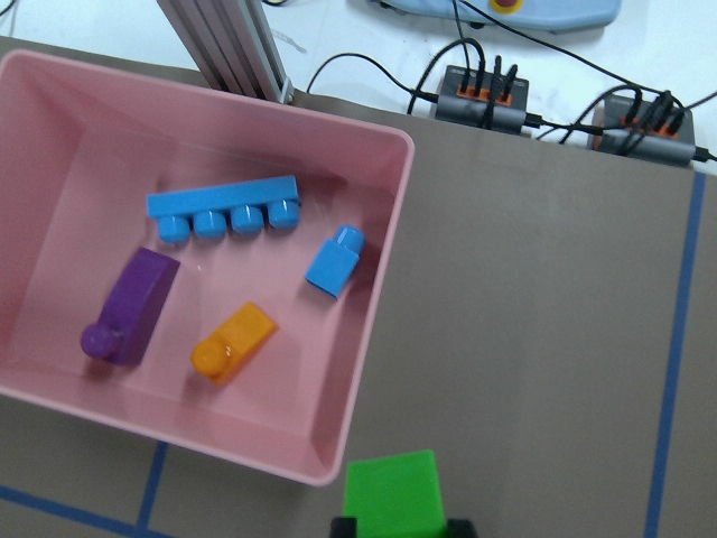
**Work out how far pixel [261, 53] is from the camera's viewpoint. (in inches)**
15.3 in

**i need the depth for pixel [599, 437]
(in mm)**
416 mm

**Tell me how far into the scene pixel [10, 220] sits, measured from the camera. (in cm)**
43.1 cm

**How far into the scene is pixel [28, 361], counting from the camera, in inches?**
17.7 in

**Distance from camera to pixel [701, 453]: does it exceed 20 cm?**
Yes

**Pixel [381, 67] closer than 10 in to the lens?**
No

